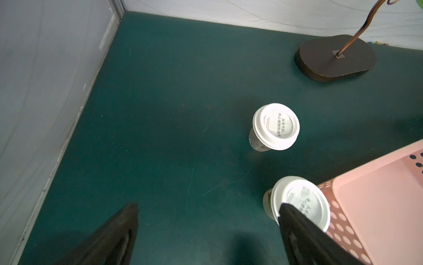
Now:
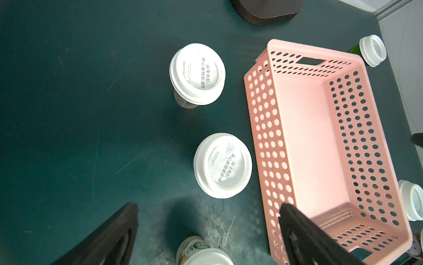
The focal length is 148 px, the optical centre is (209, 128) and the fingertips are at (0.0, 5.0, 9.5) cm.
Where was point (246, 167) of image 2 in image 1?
[324, 214]
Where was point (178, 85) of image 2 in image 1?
[259, 133]
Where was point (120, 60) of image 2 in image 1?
[212, 112]
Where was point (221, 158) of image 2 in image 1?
[296, 200]
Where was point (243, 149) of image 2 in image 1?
[320, 195]
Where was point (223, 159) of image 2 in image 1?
[298, 201]
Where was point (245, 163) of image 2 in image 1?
[323, 211]
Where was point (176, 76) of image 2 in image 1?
[258, 125]
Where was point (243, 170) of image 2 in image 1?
[320, 216]
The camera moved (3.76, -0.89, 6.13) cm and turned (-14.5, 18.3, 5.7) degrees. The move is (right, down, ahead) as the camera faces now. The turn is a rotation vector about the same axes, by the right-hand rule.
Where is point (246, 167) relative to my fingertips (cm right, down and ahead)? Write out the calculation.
Same point in image 1: (324, 214)
Lens distortion: small
With the camera's turn undone = (324, 214) rotated by (14.5, -18.3, -5.7) degrees = (260, 153)
Disparity in x = 260 - 246 = 14 px
Pixels from centre = 260 - 209 = 51 px
Depth = (focal length * move right - pixels from centre * move ahead) / disparity = (148 * 3.76 - 51 * 6.13) / 14 = (556.48 - 312.63) / 14 = 243.85 / 14 = 17.4 cm
Right of the camera ≈ 4.4 cm
Down from the camera ≈ 4.2 cm
From the fingertips = (right, down, depth) - fingertips = (4.4, 4.2, 17.4) - (0.0, 5.0, 9.5) = (4.4, -0.8, 7.9) cm
Between the fingers? no
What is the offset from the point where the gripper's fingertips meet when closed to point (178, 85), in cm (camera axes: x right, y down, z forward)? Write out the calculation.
Same point in image 1: (259, 133)
Lens distortion: small
With the camera's turn undone = (259, 133) rotated by (14.5, -18.3, -5.7) degrees = (209, 93)
Disparity in x = 209 - 178 = 31 px
Pixels from centre = 209 - 209 = 0 px
Depth = (focal length * move right - pixels from centre * move ahead) / disparity = (148 * 3.76 - 0 * 6.13) / 31 = (556.48 - 0) / 31 = 556.48 / 31 = 18.0 cm
Right of the camera ≈ -3.7 cm
Down from the camera ≈ -4.8 cm
From the fingertips = (right, down, depth) - fingertips = (-3.7, -4.8, 18.0) - (0.0, 5.0, 9.5) = (-3.7, -9.8, 8.5) cm
Between the fingers? no
